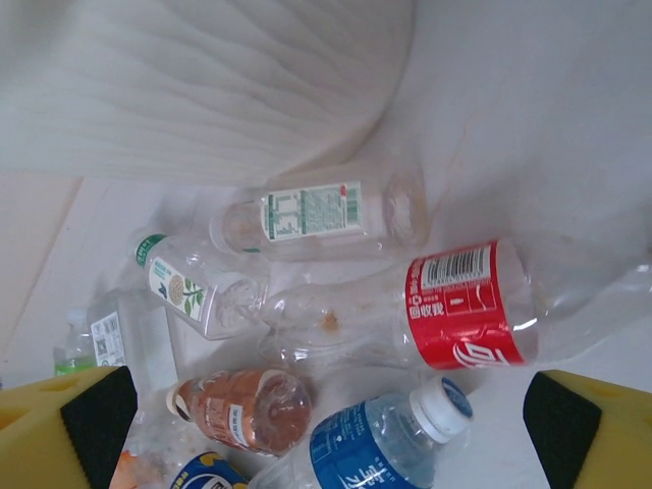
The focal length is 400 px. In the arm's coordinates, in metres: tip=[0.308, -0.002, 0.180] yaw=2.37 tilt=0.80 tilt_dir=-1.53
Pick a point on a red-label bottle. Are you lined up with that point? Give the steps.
Red-label bottle: at (469, 306)
Going straight down, the gripper lands at: (471, 328)
Gap right in the picture ~ -0.001 m
Gap up in the picture ~ 0.009 m
Picture right, in the arm's axes = (cos(yaw), sin(yaw)) = (cos(2.37), sin(2.37)) = (-0.717, 0.697)
Picture up, in the arm's axes = (-sin(yaw), cos(yaw)) = (-0.697, -0.717)
Move = gap right * picture right + gap up * picture up = -0.001 * (-0.717, 0.697) + 0.009 * (-0.697, -0.717) = (-0.006, -0.007) m
Target = tip + move = (0.308, -0.002) + (-0.006, -0.007) = (0.302, -0.009) m
Length of the move = sqrt((-0.006)**2 + (-0.007)**2) = 0.009 m
Lined up (within 0.02 m)? 0.009 < 0.02, so yes
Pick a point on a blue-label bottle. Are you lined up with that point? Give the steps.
Blue-label bottle: at (377, 443)
Going straight down, the gripper lands at: (471, 328)
Gap right in the picture ~ -0.054 m
Gap up in the picture ~ -0.069 m
Picture right, in the arm's axes = (cos(yaw), sin(yaw)) = (cos(2.37), sin(2.37)) = (-0.717, 0.697)
Picture up, in the arm's axes = (-sin(yaw), cos(yaw)) = (-0.697, -0.717)
Move = gap right * picture right + gap up * picture up = -0.054 * (-0.717, 0.697) + (-0.069) * (-0.697, -0.717) = (0.087, 0.012) m
Target = tip + move = (0.308, -0.002) + (0.087, 0.012) = (0.395, 0.010) m
Length of the move = sqrt(0.087**2 + 0.012**2) = 0.088 m
Lined up (within 0.02 m)? 0.088 >= 0.02, so no
